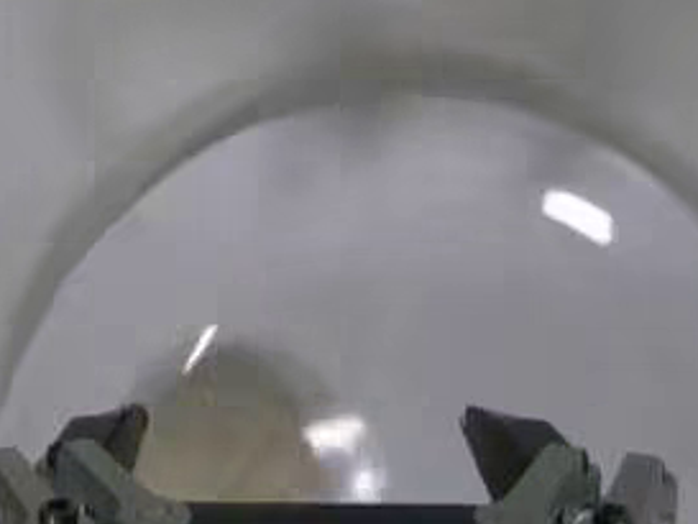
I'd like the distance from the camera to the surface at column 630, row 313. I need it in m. 0.35 meters
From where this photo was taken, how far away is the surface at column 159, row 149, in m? 0.33 meters
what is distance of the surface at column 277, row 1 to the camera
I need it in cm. 33 centimeters
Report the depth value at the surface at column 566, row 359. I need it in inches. 14 inches
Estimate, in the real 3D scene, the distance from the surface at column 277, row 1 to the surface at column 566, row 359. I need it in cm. 19 centimeters
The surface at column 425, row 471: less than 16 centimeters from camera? no
